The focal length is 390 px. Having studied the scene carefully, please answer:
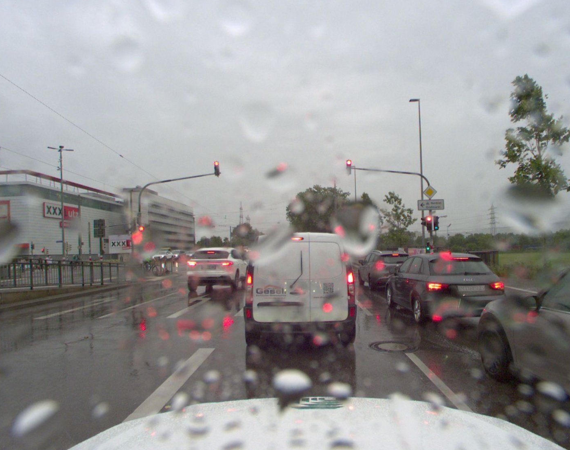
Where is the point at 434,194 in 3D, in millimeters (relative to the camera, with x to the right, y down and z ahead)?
(8826, -1731, 22772)

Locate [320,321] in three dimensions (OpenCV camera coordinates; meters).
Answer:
(0.55, 1.41, 5.74)

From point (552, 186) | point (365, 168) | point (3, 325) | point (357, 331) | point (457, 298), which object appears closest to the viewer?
point (357, 331)

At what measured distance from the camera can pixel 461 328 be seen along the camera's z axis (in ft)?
22.7

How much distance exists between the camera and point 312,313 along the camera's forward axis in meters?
5.79

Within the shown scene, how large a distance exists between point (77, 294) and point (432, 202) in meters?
18.4

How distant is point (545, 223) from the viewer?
15.9 metres

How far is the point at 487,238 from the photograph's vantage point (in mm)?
21548

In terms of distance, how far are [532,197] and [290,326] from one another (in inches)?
574

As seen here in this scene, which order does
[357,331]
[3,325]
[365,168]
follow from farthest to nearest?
1. [365,168]
2. [3,325]
3. [357,331]

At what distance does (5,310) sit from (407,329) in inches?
397

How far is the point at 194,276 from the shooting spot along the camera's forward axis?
14.5m

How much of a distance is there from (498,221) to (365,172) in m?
7.95

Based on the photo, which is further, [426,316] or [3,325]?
[3,325]

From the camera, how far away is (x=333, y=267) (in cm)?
588

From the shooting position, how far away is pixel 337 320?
228 inches

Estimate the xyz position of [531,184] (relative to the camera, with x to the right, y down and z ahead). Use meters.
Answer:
(10.38, -1.65, 16.10)

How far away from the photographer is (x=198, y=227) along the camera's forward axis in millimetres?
14663

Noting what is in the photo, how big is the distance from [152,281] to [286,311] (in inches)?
637

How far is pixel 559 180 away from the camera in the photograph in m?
15.0

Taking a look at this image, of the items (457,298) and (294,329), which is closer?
(294,329)

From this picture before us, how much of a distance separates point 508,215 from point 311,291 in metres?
19.5

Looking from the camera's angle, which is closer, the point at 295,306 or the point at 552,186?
the point at 295,306
